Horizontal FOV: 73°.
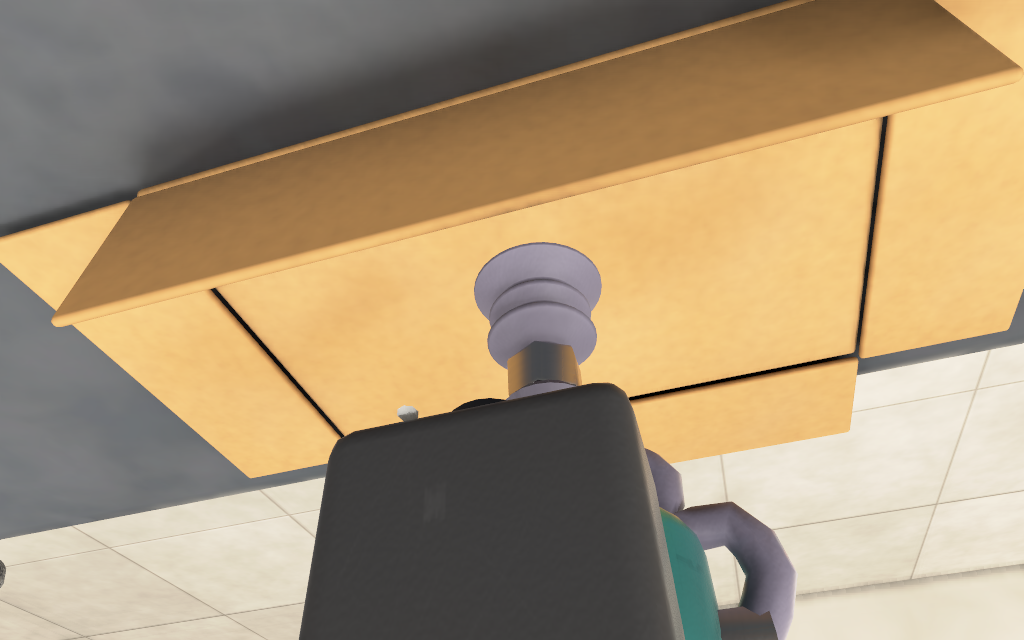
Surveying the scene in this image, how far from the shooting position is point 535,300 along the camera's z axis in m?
0.123

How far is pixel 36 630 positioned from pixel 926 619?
3192 millimetres

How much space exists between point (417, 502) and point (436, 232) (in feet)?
0.483

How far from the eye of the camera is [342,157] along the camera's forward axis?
6.67 inches

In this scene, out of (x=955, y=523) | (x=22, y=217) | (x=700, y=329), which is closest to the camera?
(x=22, y=217)

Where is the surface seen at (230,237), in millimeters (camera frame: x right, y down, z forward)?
(-64, -19, 157)

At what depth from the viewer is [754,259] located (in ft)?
0.709

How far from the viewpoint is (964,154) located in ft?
0.611

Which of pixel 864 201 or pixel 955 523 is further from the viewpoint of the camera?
pixel 955 523

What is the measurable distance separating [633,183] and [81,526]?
7.431ft

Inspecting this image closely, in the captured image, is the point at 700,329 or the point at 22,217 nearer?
the point at 22,217

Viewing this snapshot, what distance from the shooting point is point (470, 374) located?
0.254 m

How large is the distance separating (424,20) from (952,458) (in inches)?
83.89

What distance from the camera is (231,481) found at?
31.1 cm

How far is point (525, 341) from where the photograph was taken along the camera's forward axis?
122mm

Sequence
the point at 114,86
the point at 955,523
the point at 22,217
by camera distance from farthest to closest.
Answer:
the point at 955,523 → the point at 22,217 → the point at 114,86

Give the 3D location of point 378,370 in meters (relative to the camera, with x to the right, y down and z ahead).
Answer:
(-0.048, 0.018, 0.250)

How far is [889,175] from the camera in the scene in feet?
0.625

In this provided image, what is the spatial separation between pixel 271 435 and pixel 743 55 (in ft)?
0.712

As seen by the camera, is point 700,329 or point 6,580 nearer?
point 700,329

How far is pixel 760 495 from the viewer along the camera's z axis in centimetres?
197.6

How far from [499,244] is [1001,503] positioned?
2.437 metres

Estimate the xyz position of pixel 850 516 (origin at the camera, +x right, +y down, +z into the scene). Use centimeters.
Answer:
(102.6, 59.6, 209.5)
